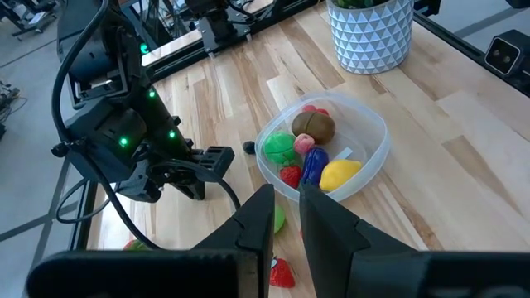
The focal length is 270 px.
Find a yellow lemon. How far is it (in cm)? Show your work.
Position in the image: (341, 169)
Endpoints: (330, 162), (345, 181)
Size in pixels = √((345 − 330)² + (181 − 162)²) = 24 px
Real size ≈ 3.0 cm
Depth = focal length × real size / size in pixels = 270 × 3.0 / 24 = 33.8 cm
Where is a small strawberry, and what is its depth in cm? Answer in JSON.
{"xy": [282, 280], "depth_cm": 31.4}
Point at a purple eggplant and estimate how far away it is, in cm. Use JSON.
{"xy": [317, 160], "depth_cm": 36.6}
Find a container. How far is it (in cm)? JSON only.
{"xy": [361, 132], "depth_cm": 41.6}
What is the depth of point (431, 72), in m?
0.44
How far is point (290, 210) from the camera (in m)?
0.38
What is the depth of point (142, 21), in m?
1.53
